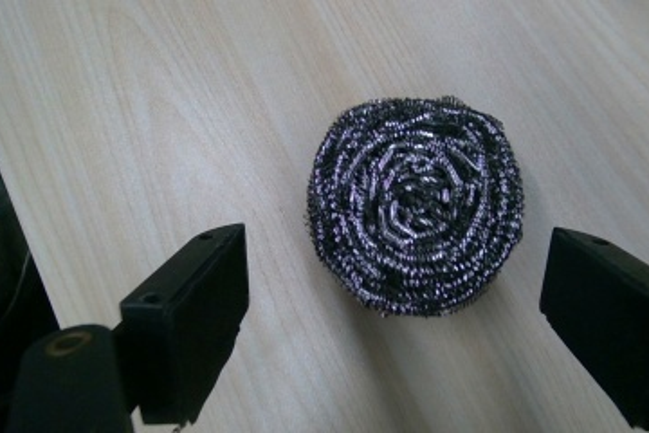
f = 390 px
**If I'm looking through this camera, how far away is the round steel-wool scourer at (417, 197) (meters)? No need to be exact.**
0.09 meters, roughly.

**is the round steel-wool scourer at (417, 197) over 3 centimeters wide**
Yep.

